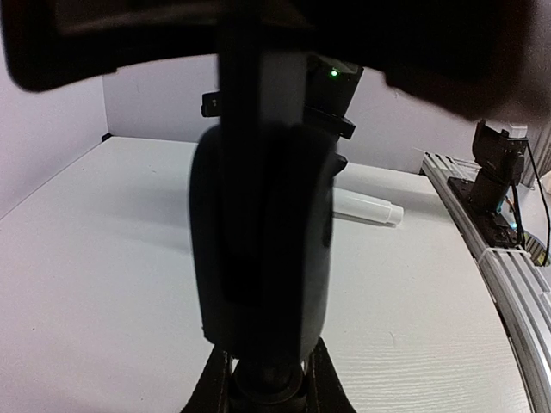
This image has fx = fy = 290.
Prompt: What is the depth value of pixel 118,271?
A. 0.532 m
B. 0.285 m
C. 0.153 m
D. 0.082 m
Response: B

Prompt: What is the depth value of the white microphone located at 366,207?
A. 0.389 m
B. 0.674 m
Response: A

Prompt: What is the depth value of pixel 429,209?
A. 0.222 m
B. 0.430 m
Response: B

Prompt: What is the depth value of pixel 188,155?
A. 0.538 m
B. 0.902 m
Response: A

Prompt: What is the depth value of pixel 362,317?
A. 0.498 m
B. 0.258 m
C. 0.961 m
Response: B

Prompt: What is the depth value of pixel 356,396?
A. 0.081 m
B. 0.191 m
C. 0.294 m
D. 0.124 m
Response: B

